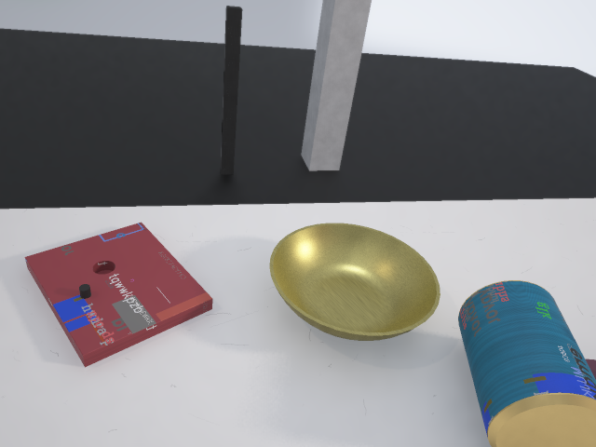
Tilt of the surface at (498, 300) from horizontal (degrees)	36°
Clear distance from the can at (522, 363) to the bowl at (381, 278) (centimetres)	1.7 cm
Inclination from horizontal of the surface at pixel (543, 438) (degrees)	90°
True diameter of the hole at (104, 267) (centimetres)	1.8 cm
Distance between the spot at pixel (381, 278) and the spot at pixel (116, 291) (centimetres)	23.2 cm
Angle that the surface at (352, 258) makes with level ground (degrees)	41°
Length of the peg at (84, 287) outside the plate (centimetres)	0.8 cm
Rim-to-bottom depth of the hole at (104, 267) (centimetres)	1.1 cm
